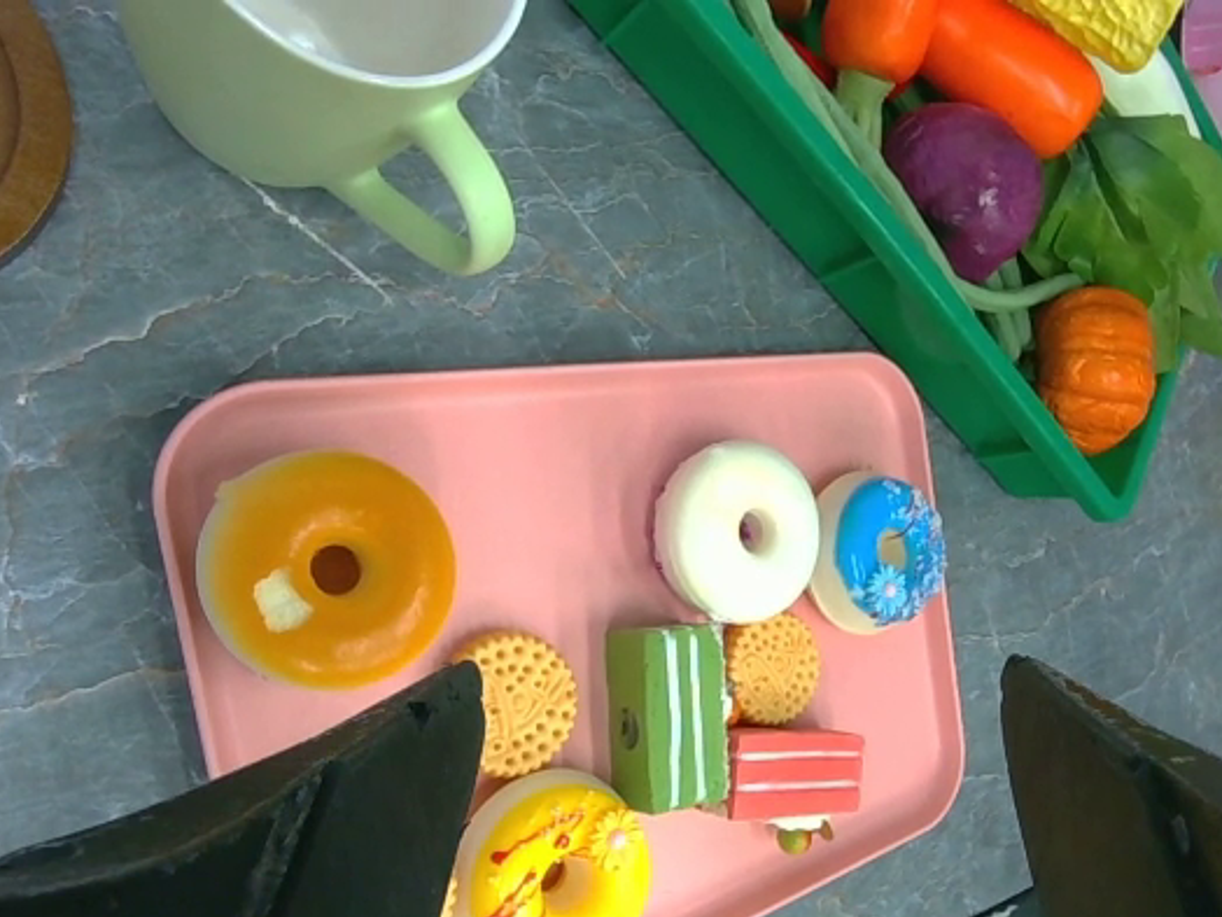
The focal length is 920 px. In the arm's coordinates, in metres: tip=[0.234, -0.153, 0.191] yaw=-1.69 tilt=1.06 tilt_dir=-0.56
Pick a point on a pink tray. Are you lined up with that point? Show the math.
Pink tray: pixel (542, 465)
Spot straight below the gripper: (435, 652)
Error right in the picture ≈ 0.046 m
Error up in the picture ≈ 0.063 m
Picture right, in the arm's axes = (cos(yaw), sin(yaw)) = (cos(-1.69), sin(-1.69)) = (-0.119, -0.993)
Picture up, in the arm's axes = (-sin(yaw), cos(yaw)) = (0.993, -0.119)
Move = error right × picture right + error up × picture up = 0.046 × (-0.119, -0.993) + 0.063 × (0.993, -0.119) = (0.057, -0.053) m
Target = tip + move = (0.234, -0.153) + (0.057, -0.053) = (0.291, -0.206) m
Length of the move = √(0.057² + (-0.053)²) = 0.078 m
Lined up (within 0.02 m)? 0.078 ≥ 0.02, so no
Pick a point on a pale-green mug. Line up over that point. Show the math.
Pale-green mug: pixel (295, 92)
Spot straight below the gripper: (435, 652)
Error right in the picture ≈ -0.051 m
Error up in the picture ≈ 0.128 m
Picture right, in the arm's axes = (cos(yaw), sin(yaw)) = (cos(-1.69), sin(-1.69)) = (-0.119, -0.993)
Picture up, in the arm's axes = (-sin(yaw), cos(yaw)) = (0.993, -0.119)
Move = error right × picture right + error up × picture up = -0.051 × (-0.119, -0.993) + 0.128 × (0.993, -0.119) = (0.133, 0.035) m
Target = tip + move = (0.234, -0.153) + (0.133, 0.035) = (0.367, -0.118) m
Length of the move = √(0.133² + 0.035²) = 0.138 m
Lined up to begin with (within 0.02 m)? 0.138 ≥ 0.02, so no
